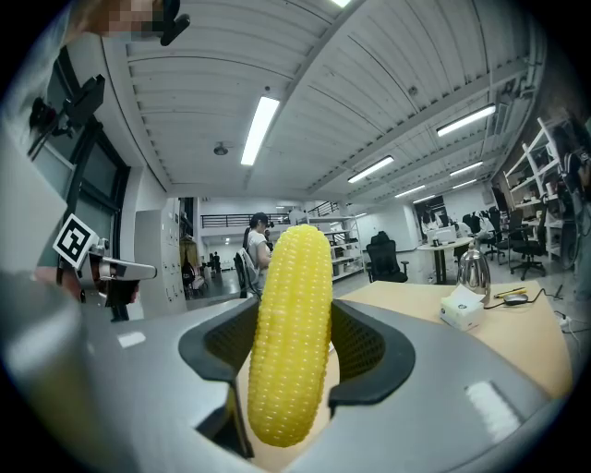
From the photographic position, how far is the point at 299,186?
3.86 m

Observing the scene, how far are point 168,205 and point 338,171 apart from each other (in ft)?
13.74

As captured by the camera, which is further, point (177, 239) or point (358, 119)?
point (177, 239)

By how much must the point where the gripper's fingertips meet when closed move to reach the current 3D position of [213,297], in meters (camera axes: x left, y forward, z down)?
(1.811, 2.508, 1.432)

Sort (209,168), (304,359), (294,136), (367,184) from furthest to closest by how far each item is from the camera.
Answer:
1. (367,184)
2. (209,168)
3. (294,136)
4. (304,359)

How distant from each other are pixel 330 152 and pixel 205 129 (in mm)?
2218

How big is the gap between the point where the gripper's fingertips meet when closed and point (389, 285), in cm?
100.6

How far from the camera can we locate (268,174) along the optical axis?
301.6 centimetres

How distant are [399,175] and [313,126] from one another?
3152mm

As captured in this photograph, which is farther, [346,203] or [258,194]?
[346,203]

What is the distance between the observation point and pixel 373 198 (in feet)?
15.90

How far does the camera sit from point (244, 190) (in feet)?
10.81

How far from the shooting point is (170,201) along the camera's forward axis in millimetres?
2711

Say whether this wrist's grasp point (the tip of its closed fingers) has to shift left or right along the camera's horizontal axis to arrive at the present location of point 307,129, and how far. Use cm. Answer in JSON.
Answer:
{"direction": "right", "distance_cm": 18.6}

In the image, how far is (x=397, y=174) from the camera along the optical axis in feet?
11.19

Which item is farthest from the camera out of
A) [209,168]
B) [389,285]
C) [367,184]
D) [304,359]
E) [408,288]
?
[367,184]

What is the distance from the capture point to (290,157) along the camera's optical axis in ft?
8.37

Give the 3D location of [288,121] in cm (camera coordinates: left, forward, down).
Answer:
(11.5, 169.8, -156.8)

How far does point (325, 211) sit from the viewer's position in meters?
6.06

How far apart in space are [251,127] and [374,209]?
5.08 m

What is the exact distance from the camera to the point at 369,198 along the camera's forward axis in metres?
4.86

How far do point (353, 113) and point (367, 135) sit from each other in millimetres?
640

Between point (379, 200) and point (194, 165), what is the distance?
18.626 feet

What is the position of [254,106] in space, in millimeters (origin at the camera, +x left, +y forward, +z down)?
(522, 1344, -1535)

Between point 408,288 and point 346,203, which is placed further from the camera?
point 346,203

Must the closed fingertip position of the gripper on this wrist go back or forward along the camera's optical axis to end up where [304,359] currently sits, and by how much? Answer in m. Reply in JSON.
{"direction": "back", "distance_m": 0.042}

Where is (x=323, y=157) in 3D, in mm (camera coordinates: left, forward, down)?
(-565, 2677, -1522)
